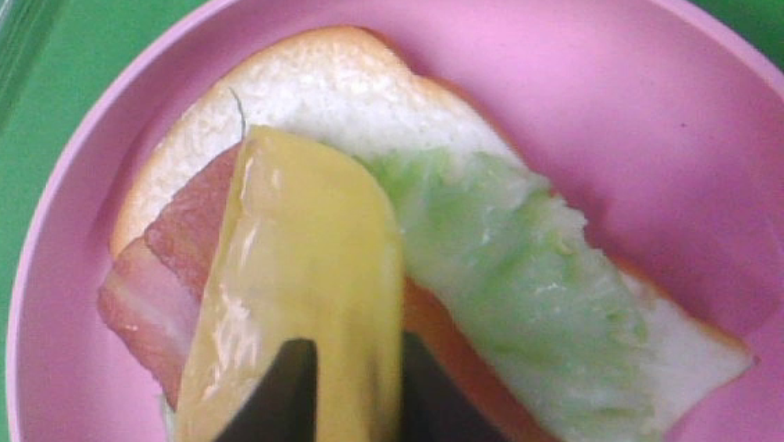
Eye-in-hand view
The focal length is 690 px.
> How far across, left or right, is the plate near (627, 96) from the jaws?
6.9 cm right
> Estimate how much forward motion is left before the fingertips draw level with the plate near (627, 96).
6.2 cm
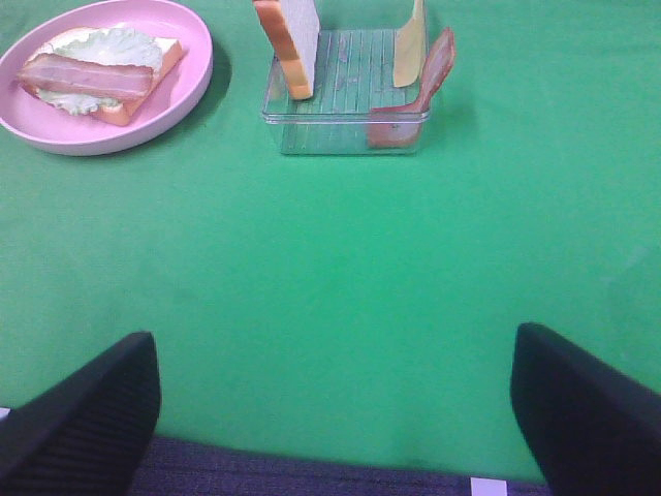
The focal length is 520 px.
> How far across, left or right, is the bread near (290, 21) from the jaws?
2.5 cm left
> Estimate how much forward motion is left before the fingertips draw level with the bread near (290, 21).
35.2 cm
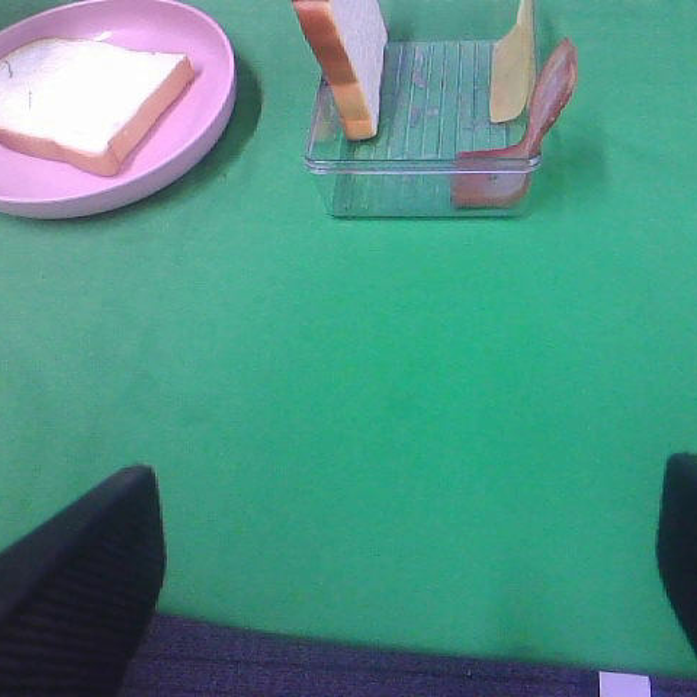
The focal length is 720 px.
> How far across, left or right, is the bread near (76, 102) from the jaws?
20.3 cm left
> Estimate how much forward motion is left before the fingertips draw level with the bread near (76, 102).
39.6 cm
